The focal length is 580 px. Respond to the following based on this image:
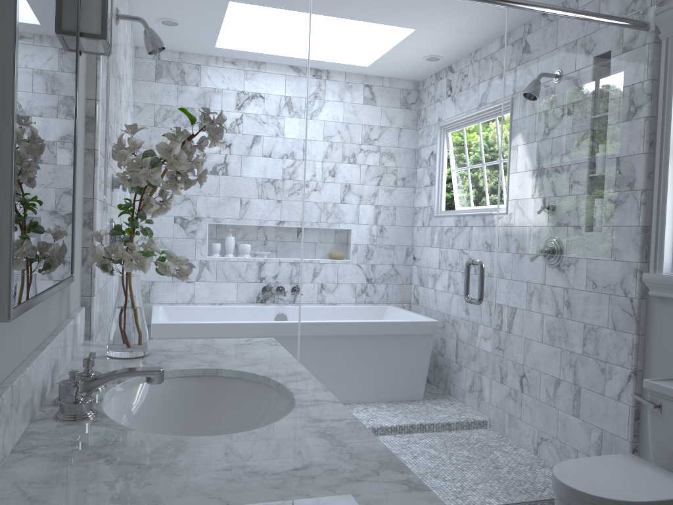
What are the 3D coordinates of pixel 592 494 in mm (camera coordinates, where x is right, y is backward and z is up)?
(806, -1836, -763)

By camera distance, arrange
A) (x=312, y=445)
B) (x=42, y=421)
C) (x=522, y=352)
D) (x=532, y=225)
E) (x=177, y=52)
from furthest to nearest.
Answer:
(x=177, y=52) > (x=532, y=225) > (x=522, y=352) > (x=42, y=421) > (x=312, y=445)

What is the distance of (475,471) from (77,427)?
156 inches

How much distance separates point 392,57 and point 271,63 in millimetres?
1461

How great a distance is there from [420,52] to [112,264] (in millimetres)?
5885

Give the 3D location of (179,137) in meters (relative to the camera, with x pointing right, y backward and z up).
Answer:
(-0.42, -1.57, 0.31)

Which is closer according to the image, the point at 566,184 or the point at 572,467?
the point at 572,467

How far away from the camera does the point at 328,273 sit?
6184 mm

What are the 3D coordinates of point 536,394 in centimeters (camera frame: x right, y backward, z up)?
(172, -500, -122)

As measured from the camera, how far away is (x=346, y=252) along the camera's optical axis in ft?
21.0

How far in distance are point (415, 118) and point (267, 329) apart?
343 cm

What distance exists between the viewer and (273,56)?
22.7 ft

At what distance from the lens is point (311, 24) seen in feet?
23.3

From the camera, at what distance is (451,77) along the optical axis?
22.8ft

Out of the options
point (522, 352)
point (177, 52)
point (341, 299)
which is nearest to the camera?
point (522, 352)

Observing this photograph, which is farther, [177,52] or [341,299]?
[177,52]

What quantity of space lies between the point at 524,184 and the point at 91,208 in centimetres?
474

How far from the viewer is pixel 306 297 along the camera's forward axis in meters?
6.06

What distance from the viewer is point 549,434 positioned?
16.1 ft

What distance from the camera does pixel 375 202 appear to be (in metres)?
6.60

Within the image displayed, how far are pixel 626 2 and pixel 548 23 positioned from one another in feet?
13.5

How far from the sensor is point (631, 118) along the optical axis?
579 cm

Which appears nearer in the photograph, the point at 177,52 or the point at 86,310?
the point at 86,310
